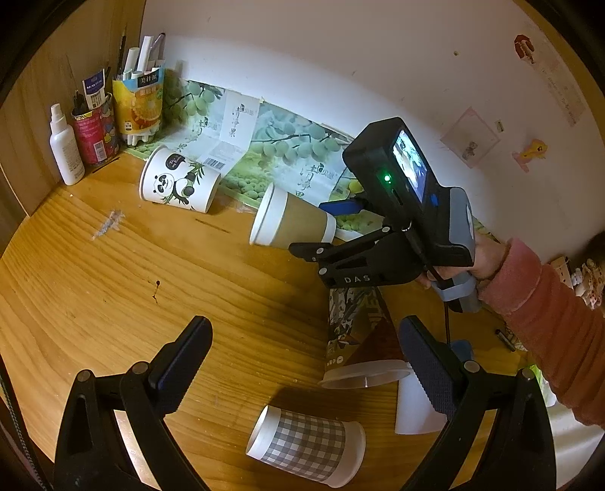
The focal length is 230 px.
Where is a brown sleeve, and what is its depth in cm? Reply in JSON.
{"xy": [293, 223], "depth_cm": 23.1}
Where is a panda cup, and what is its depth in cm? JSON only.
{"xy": [178, 181], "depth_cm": 21.6}
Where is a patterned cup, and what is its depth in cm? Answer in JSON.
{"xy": [359, 340], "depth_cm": 18.0}
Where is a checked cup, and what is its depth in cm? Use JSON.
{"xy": [306, 446], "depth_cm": 12.9}
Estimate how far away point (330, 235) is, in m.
0.255
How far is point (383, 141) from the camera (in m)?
0.120
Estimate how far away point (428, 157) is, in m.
0.279
